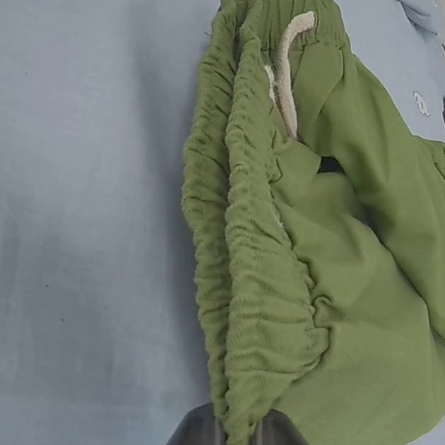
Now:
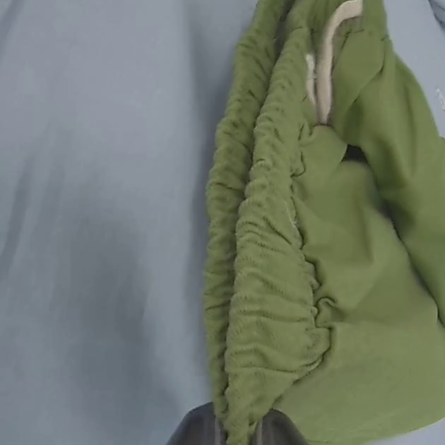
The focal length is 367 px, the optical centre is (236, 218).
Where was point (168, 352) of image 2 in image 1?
[141, 408]
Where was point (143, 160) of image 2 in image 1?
[101, 219]
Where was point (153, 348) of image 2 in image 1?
[126, 406]
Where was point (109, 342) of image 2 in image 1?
[80, 406]
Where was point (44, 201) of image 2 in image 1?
[1, 274]
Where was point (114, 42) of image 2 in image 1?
[64, 98]
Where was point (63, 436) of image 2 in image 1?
out of view
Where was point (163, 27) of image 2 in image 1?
[115, 74]
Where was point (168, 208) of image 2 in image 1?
[131, 264]
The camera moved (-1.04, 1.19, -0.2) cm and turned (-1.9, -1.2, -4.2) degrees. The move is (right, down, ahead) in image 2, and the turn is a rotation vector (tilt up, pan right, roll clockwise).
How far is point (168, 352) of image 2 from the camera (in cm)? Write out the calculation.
Same point in image 1: (141, 408)
Lens distortion: too large to triangulate
Estimated depth ≈ 11.0 cm
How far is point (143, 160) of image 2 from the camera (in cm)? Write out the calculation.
Same point in image 1: (101, 219)
Lens distortion: too large to triangulate
Estimated depth ≈ 11.5 cm
